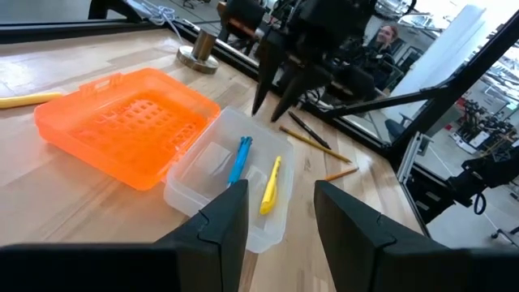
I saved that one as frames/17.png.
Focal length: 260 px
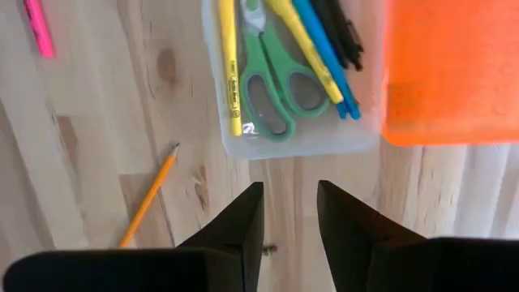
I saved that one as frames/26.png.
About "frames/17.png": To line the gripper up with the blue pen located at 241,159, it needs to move 1.6 inches left.
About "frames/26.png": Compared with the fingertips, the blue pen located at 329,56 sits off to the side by 1.7 inches right.
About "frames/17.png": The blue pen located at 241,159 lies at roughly 14.8 inches from the camera.
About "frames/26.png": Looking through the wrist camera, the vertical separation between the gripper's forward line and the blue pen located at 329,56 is 1.9 inches up.
